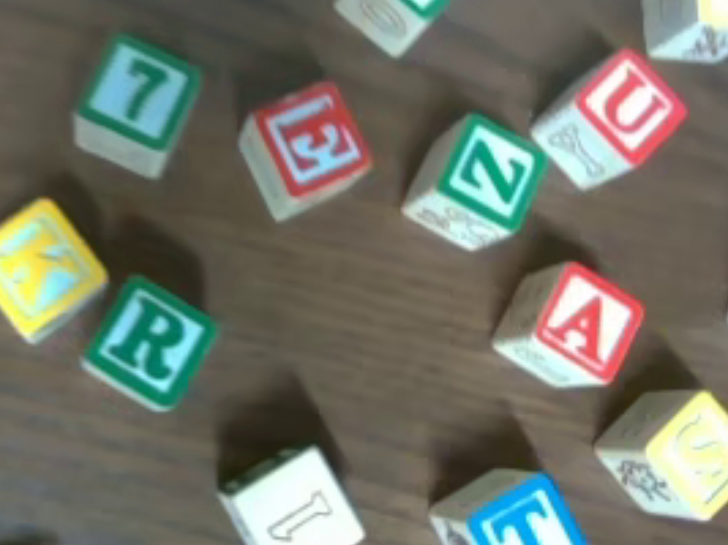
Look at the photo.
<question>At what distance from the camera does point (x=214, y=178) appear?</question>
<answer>29 cm.</answer>
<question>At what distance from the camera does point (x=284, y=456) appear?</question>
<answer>27 cm.</answer>
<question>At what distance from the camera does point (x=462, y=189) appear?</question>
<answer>29 cm.</answer>
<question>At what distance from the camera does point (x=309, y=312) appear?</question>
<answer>30 cm.</answer>
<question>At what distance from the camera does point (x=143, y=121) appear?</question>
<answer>26 cm.</answer>
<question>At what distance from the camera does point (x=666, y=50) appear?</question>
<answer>35 cm.</answer>
